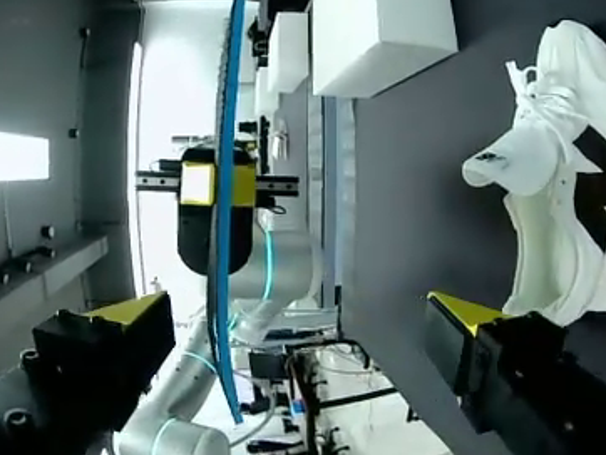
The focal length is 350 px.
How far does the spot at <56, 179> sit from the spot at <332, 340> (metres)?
About 3.75 meters
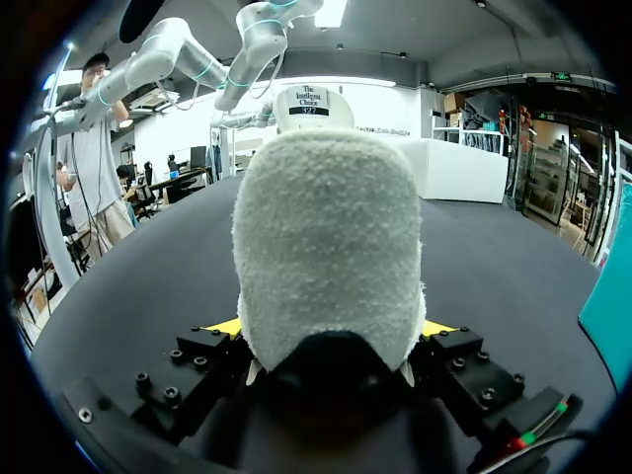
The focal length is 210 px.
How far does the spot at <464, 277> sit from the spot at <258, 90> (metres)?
About 5.24 meters
